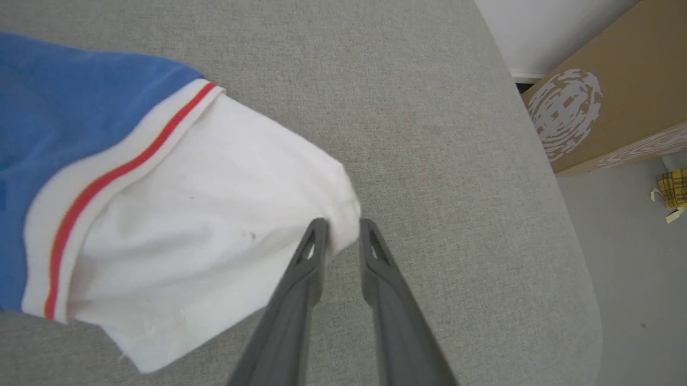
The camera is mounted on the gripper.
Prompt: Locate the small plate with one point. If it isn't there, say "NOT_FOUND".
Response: NOT_FOUND

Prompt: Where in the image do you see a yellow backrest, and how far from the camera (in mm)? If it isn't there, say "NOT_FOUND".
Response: NOT_FOUND

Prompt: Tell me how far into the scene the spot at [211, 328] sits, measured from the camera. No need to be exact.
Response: approx. 122 millimetres

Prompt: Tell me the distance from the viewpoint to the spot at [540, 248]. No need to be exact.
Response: approx. 199 millimetres

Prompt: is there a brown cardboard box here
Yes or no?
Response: yes

